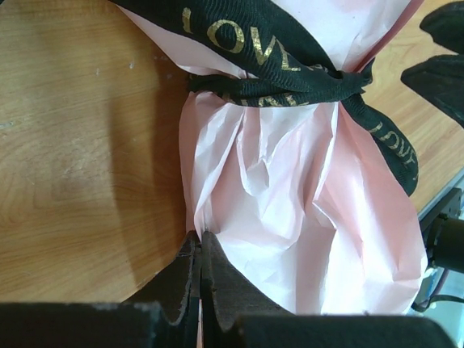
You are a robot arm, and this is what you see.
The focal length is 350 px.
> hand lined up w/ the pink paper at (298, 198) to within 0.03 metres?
no
